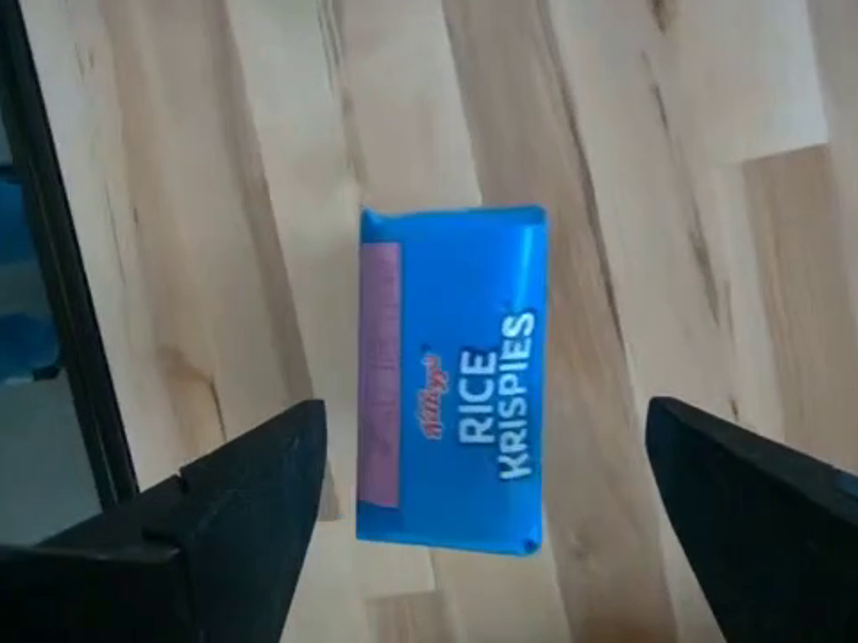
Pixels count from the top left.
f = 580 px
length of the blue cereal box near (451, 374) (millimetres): 70
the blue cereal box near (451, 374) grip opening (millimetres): 37
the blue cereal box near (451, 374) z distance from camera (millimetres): 115
